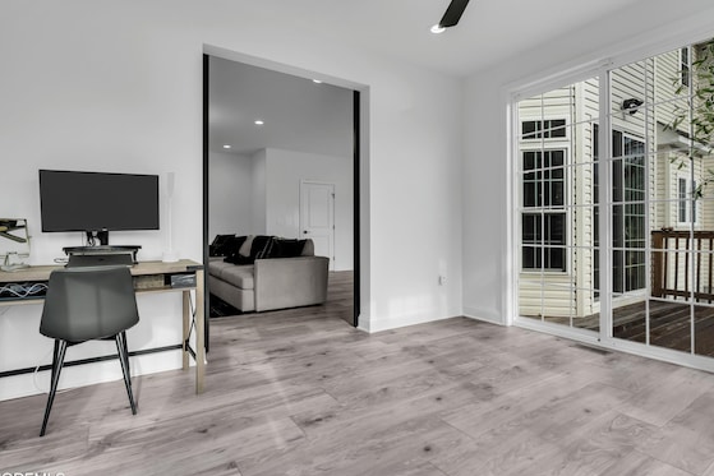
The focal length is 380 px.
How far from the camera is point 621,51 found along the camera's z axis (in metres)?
3.10

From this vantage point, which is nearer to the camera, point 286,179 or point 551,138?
point 551,138

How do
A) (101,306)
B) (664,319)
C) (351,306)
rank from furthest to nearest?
(351,306)
(664,319)
(101,306)

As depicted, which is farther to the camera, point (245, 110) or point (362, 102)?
point (245, 110)

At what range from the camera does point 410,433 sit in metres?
1.88

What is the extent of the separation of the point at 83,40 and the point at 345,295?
4.30 metres

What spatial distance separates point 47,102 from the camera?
7.45ft

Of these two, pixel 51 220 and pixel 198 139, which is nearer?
pixel 51 220

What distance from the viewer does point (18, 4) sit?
2200 millimetres

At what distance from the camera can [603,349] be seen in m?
3.23

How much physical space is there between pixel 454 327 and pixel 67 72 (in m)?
3.78

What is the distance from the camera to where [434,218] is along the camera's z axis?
4200mm

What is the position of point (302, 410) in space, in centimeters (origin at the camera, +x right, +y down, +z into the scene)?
(-31, 95, 211)

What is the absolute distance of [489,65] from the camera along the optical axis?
4075 mm

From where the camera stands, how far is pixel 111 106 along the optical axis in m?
2.46

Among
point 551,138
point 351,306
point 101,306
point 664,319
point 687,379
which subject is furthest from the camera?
point 351,306

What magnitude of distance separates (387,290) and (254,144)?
5017mm

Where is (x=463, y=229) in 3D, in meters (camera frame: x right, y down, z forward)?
(1.22, -0.11, 4.41)

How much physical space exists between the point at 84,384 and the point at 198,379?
2.63ft

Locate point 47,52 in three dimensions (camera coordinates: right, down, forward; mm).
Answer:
(-1920, -1151, 2276)

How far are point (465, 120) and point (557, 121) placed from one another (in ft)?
3.29

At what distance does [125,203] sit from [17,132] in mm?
707

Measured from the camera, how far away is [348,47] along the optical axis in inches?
141
